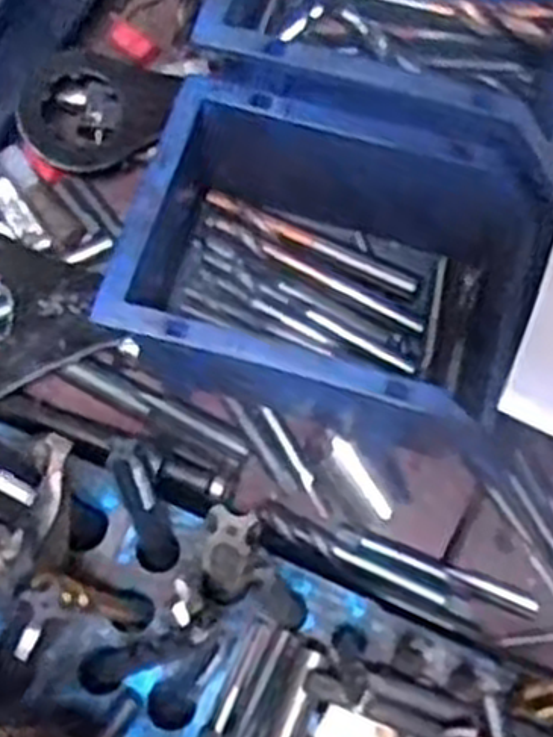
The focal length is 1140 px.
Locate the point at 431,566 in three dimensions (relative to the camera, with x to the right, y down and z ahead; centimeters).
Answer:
(5.9, 7.5, 45.4)

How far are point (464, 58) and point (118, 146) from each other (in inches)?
5.84

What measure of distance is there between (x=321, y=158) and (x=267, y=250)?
4.7 centimetres

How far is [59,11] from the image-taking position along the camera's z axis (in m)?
0.489

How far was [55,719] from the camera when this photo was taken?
38.1 centimetres

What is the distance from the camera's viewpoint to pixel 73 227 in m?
0.487

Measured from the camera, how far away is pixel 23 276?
0.457 m

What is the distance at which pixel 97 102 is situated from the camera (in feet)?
1.601

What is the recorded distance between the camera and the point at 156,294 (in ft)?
1.492

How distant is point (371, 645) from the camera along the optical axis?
40.8 centimetres

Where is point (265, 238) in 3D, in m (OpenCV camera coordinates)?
(-0.005, -0.053, 0.456)

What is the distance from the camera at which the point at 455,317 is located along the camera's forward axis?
0.449m

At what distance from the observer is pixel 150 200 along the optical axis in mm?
396

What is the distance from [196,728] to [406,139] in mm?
216

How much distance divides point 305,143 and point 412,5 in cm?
7.3

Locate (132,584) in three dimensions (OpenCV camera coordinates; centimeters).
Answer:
(-5.1, 7.5, 40.1)
